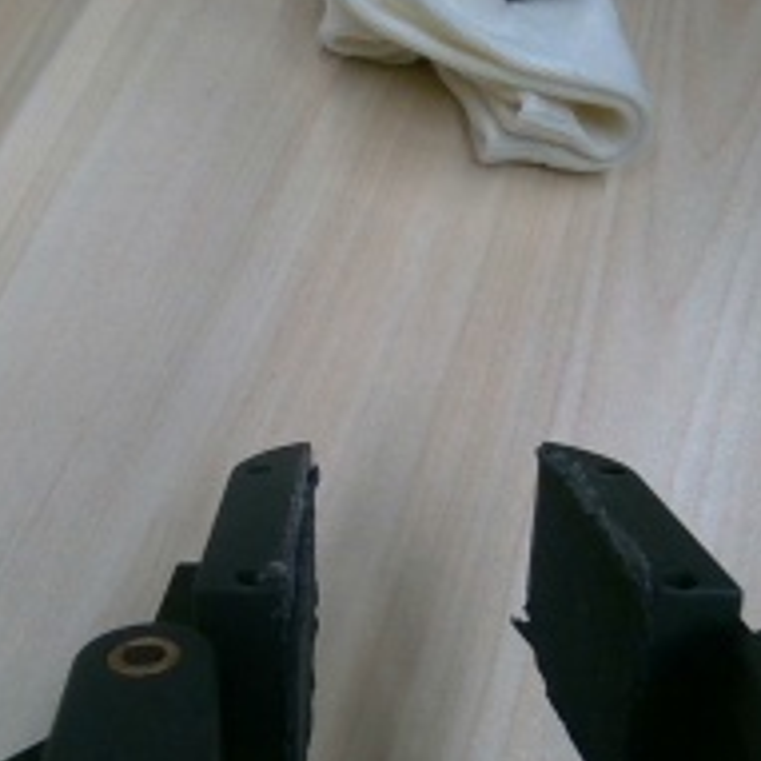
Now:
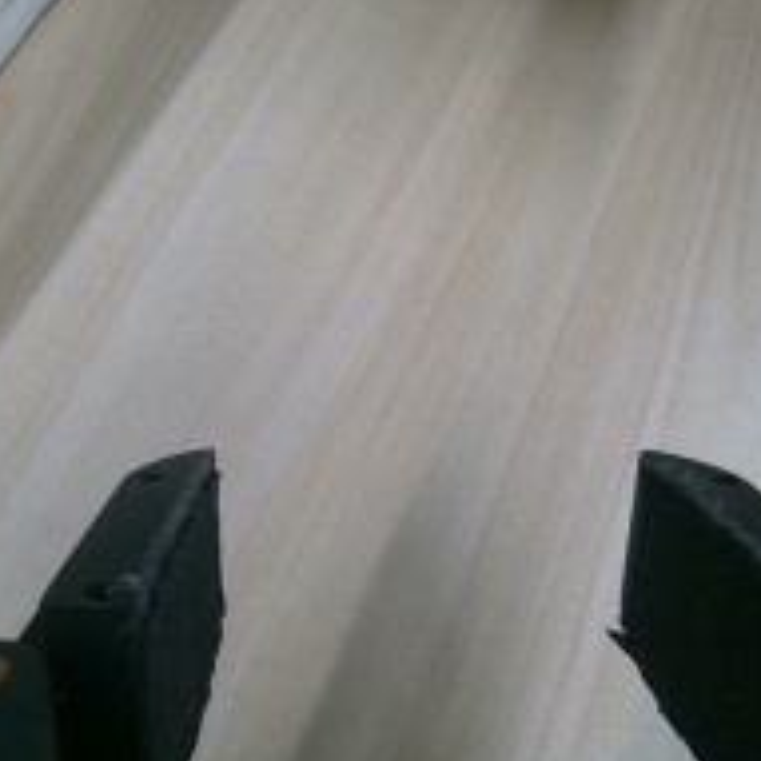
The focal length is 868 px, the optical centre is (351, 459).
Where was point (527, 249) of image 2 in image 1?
[425, 235]
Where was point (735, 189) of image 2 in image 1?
[640, 160]
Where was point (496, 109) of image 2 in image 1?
[385, 86]
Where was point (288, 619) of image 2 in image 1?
hidden
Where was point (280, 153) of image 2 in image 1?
[154, 145]
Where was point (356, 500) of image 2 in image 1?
hidden
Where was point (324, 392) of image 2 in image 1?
[212, 404]
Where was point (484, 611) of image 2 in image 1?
[395, 632]
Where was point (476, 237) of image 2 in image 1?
[369, 225]
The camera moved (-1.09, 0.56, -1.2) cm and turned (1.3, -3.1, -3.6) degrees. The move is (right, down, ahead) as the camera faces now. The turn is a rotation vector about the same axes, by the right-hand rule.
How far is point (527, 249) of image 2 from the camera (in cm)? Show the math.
In image 1: (425, 235)
Lens distortion: small
Corrected for the turn = (425, 235) rotated by (-1.3, 3.1, 3.6) degrees = (485, 261)
Parallax in x = 485 - 527 = -42 px
Pixels from centre = 485 - 351 = 134 px
Depth = (focal length * move right - pixels from centre * move ahead) / parallax = (868 * (-1.09) - 134 * (-1.2)) / (-42) = (-946.12 - (-160.8)) / (-42) = -785.32 / (-42) = 18.7 cm
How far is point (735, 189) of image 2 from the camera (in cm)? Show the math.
In image 1: (640, 160)
Lens distortion: small
Corrected for the turn = (640, 160) rotated by (-1.3, 3.1, 3.6) degrees = (709, 196)
Parallax in x = 709 - 735 = -26 px
Pixels from centre = 709 - 351 = 358 px
Depth = (focal length * move right - pixels from centre * move ahead) / parallax = (868 * (-1.09) - 358 * (-1.2)) / (-26) = (-946.12 - (-429.6)) / (-26) = -516.52 / (-26) = 19.9 cm
